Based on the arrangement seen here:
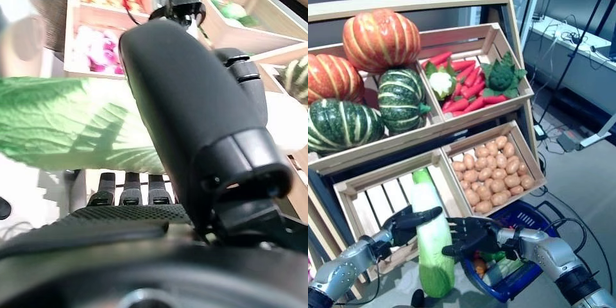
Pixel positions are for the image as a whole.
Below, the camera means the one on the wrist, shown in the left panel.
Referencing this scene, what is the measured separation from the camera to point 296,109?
7.77 inches

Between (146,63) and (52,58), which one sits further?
(52,58)

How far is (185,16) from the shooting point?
0.760 ft

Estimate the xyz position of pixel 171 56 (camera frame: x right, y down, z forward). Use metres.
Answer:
(0.006, -0.036, 0.071)

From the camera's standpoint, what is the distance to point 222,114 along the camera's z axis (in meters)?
0.06

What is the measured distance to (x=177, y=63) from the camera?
0.226 ft

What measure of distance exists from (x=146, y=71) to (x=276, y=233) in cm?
6.9

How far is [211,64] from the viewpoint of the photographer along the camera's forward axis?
6.8cm

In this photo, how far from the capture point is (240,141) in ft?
0.18

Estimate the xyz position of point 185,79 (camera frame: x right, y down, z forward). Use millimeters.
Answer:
(10, -25, 66)

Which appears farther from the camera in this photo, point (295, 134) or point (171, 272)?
point (295, 134)

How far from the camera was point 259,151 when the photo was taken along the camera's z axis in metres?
0.05

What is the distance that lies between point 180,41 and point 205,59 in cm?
1.4

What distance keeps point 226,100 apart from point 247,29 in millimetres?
606

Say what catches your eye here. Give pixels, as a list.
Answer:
- cabbage [63, 122]

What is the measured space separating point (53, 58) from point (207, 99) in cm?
139.7

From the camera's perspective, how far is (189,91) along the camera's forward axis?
63 mm

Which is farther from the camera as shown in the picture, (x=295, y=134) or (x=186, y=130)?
(x=295, y=134)
